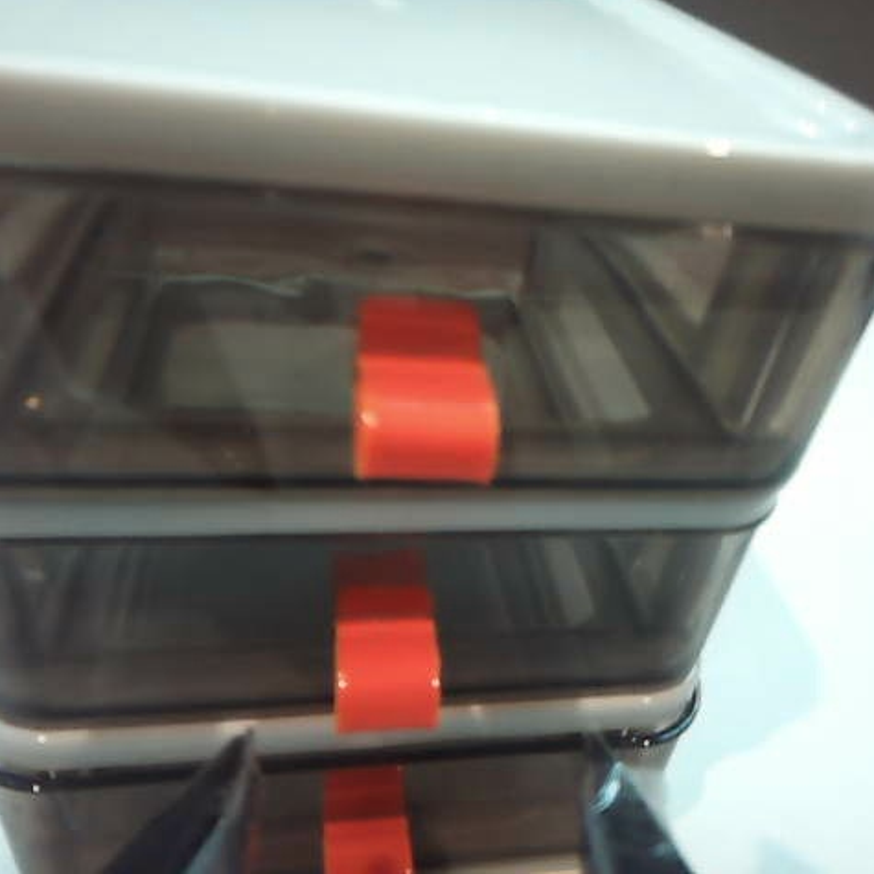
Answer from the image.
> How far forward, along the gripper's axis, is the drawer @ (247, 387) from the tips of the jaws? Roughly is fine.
The drawer @ (247, 387): 0.03 m.
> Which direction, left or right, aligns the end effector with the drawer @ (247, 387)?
Left, judging by the image.
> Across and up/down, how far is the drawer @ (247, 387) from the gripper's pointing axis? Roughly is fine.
Move the gripper 0.02 m left and 0.03 m up.
